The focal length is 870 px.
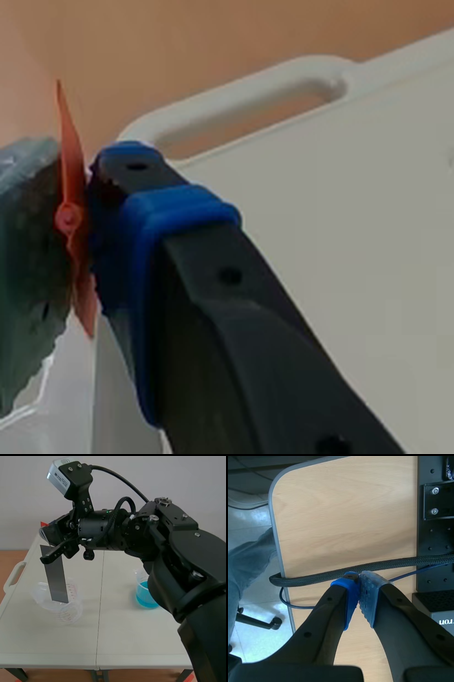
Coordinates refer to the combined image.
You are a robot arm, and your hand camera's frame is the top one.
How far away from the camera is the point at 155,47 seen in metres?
0.747

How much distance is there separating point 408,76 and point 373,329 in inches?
5.54

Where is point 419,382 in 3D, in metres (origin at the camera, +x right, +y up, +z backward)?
(0.074, -0.060, -0.347)

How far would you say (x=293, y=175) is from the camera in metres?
0.399

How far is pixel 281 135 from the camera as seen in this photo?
1.349 ft

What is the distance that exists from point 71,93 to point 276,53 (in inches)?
7.08

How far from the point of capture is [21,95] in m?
0.718

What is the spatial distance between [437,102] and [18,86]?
0.415 meters

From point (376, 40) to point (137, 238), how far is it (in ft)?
2.245

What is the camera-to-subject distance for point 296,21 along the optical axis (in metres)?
0.766

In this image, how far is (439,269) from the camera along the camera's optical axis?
14.73 inches

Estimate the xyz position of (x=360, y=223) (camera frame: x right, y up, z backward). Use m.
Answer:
(0.058, 0.002, -0.386)

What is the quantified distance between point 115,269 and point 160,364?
1.4 cm

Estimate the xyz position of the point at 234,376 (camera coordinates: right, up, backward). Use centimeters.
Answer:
(0.1, -1.3, -7.5)

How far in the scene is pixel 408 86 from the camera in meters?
0.427

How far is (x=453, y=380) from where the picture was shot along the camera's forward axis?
0.347m

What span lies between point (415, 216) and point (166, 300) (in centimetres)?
30.2

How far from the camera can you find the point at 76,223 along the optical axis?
0.123 metres
